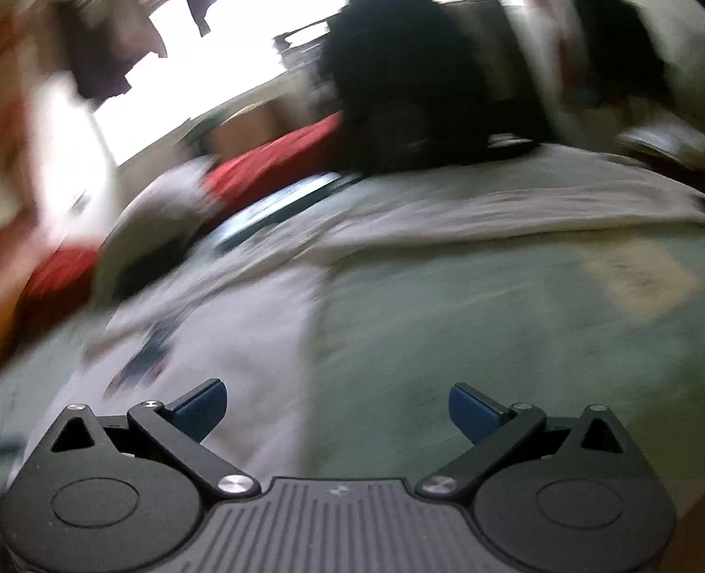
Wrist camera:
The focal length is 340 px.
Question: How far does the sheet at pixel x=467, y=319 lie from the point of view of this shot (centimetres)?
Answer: 22.2 centimetres

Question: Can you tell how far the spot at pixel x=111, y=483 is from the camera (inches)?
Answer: 1.8 inches

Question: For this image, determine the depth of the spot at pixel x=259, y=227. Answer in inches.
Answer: 25.0 inches

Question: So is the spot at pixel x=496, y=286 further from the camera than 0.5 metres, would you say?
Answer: no

